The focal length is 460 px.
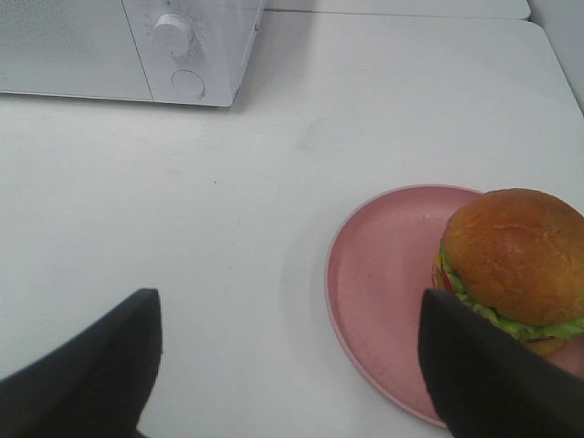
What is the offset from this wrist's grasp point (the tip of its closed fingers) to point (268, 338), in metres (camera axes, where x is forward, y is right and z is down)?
(0.245, -0.019, 0.079)

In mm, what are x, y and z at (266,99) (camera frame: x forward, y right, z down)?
(553, -30, -123)

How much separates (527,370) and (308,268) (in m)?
0.33

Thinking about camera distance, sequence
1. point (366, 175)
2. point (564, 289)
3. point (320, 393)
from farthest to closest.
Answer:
point (366, 175) → point (320, 393) → point (564, 289)

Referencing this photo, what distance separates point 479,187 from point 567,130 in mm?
147

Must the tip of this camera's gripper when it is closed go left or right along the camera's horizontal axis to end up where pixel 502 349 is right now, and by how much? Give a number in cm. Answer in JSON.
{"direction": "right", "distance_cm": 4.0}

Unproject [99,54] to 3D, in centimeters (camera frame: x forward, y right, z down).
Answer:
(48.6, -20.4, -15.6)

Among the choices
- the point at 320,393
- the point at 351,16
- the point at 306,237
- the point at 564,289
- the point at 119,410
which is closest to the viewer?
the point at 119,410

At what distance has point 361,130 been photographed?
51.7 cm

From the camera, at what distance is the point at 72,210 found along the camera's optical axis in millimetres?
450

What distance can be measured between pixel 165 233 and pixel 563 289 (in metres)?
0.32

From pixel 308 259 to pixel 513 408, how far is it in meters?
0.33

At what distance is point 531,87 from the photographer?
0.57 metres

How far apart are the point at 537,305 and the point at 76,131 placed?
484 mm

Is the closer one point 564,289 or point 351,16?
point 564,289

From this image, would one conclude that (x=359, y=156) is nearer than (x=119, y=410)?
No

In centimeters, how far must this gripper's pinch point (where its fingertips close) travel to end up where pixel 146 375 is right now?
3.8

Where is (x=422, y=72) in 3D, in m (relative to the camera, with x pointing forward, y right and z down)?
(0.583, 0.167, -0.164)

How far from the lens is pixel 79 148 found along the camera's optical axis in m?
0.51

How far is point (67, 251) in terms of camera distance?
0.42m

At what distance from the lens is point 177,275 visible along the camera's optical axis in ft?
1.32

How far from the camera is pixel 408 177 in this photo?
47.3 cm

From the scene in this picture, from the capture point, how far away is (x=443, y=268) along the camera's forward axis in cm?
34.5

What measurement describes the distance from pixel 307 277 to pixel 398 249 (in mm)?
86

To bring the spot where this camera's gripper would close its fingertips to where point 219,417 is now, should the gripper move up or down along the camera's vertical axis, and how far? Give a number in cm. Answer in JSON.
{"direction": "down", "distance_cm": 12.4}

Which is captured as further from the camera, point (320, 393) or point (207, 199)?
point (207, 199)

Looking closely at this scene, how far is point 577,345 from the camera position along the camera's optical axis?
346mm
